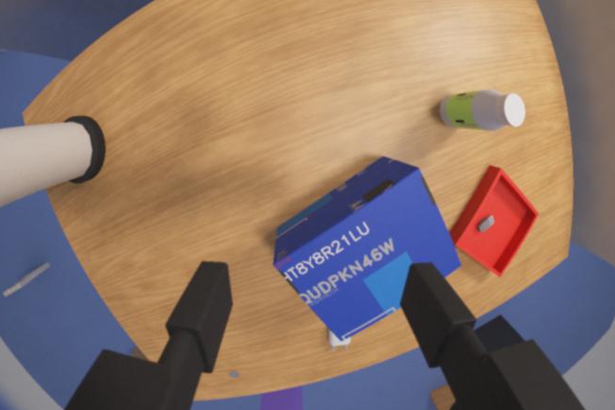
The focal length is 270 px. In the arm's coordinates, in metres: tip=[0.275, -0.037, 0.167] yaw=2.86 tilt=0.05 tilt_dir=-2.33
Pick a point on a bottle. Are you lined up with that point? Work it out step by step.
Bottle: at (482, 109)
Spot straight below the gripper: (299, 181)
Error right in the picture ≈ 0.169 m
Error up in the picture ≈ 0.091 m
Picture right, in the arm's axes = (cos(yaw), sin(yaw)) = (cos(2.86), sin(2.86)) = (-0.961, 0.278)
Picture up, in the arm's axes = (-sin(yaw), cos(yaw)) = (-0.278, -0.961)
Move = error right × picture right + error up × picture up = 0.169 × (-0.961, 0.278) + 0.091 × (-0.278, -0.961) = (-0.188, -0.040) m
Target = tip + move = (0.275, -0.037) + (-0.188, -0.040) = (0.087, -0.077) m
Length of the move = √((-0.188)² + (-0.040)²) = 0.192 m
Lined up (within 0.02 m)? 0.192 ≥ 0.02, so no
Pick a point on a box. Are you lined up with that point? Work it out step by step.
Box: at (363, 245)
Spot straight below the gripper: (299, 181)
Error right in the picture ≈ 0.051 m
Error up in the picture ≈ -0.036 m
Picture right, in the arm's axes = (cos(yaw), sin(yaw)) = (cos(2.86), sin(2.86)) = (-0.961, 0.278)
Picture up, in the arm's axes = (-sin(yaw), cos(yaw)) = (-0.278, -0.961)
Move = error right × picture right + error up × picture up = 0.051 × (-0.961, 0.278) + (-0.036) × (-0.278, -0.961) = (-0.039, 0.049) m
Target = tip + move = (0.275, -0.037) + (-0.039, 0.049) = (0.236, 0.012) m
Length of the move = √((-0.039)² + 0.049²) = 0.063 m
Lined up (within 0.02 m)? 0.063 ≥ 0.02, so no
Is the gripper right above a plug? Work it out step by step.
Plug: at (485, 224)
Spot straight below the gripper: (299, 181)
Error right in the picture ≈ 0.257 m
Error up in the picture ≈ -0.047 m
Picture right, in the arm's axes = (cos(yaw), sin(yaw)) = (cos(2.86), sin(2.86)) = (-0.961, 0.278)
Picture up, in the arm's axes = (-sin(yaw), cos(yaw)) = (-0.278, -0.961)
Move = error right × picture right + error up × picture up = 0.257 × (-0.961, 0.278) + (-0.047) × (-0.278, -0.961) = (-0.234, 0.117) m
Target = tip + move = (0.275, -0.037) + (-0.234, 0.117) = (0.041, 0.080) m
Length of the move = √((-0.234)² + 0.117²) = 0.262 m
Lined up (within 0.02 m)? 0.262 ≥ 0.02, so no
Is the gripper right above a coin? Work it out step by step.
Coin: at (234, 373)
Spot straight below the gripper: (299, 181)
Error right in the picture ≈ -0.103 m
Error up in the picture ≈ -0.324 m
Picture right, in the arm's axes = (cos(yaw), sin(yaw)) = (cos(2.86), sin(2.86)) = (-0.961, 0.278)
Picture up, in the arm's axes = (-sin(yaw), cos(yaw)) = (-0.278, -0.961)
Move = error right × picture right + error up × picture up = -0.103 × (-0.961, 0.278) + (-0.324) × (-0.278, -0.961) = (0.189, 0.283) m
Target = tip + move = (0.275, -0.037) + (0.189, 0.283) = (0.464, 0.246) m
Length of the move = √(0.189² + 0.283²) = 0.340 m
Lined up (within 0.02 m)? 0.340 ≥ 0.02, so no
